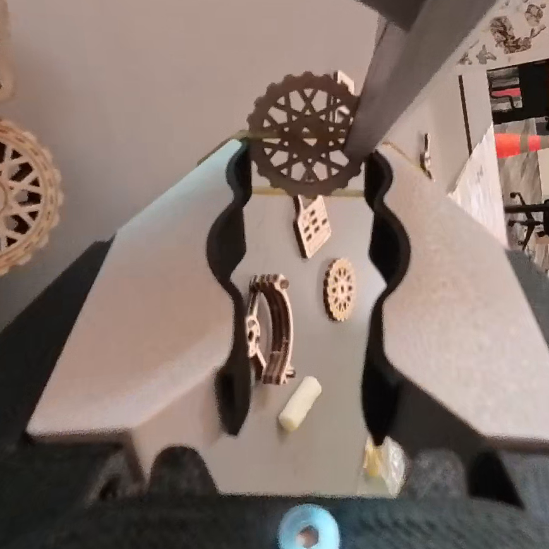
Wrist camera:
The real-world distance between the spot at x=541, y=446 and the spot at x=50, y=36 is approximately one hundred forty-nine millimetres.
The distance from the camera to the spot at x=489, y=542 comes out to fifty-four millimetres.
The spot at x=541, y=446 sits sixty-four millimetres from the camera.
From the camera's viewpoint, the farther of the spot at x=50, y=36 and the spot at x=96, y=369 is the spot at x=50, y=36.
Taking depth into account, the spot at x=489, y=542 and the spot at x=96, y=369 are fifty-two millimetres apart.
